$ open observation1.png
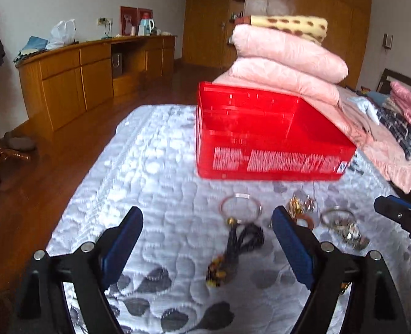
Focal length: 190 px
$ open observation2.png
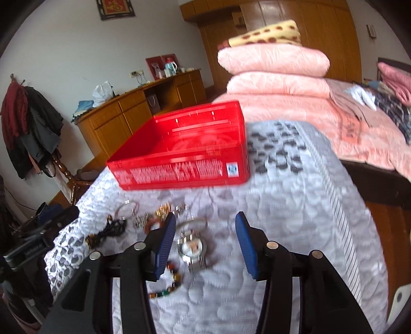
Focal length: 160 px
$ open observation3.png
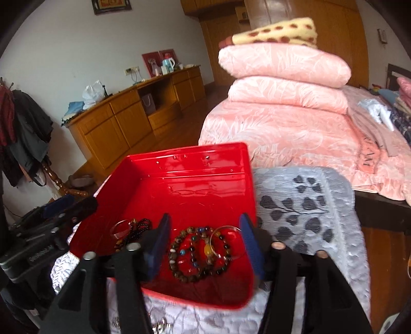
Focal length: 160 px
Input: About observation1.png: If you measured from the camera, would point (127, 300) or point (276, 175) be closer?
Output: point (127, 300)
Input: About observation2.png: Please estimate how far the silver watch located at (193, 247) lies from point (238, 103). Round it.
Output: 0.3 meters
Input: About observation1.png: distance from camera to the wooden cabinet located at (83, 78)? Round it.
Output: 1.2 meters
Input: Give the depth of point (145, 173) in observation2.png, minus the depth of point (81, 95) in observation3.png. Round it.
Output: -1.0 meters
